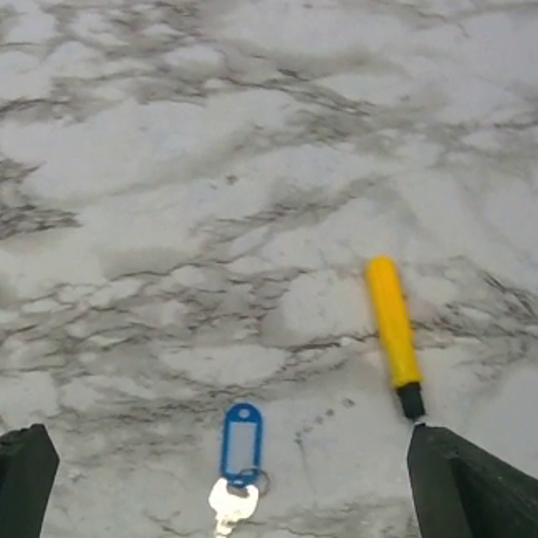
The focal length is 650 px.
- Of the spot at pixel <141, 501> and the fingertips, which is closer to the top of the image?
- The fingertips.
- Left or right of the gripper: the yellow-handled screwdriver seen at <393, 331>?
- Right.
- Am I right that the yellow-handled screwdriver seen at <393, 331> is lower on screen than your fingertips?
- No.
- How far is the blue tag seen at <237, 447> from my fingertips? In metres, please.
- 0.226 m.
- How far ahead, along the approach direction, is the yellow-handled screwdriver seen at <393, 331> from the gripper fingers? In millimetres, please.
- 171 mm.
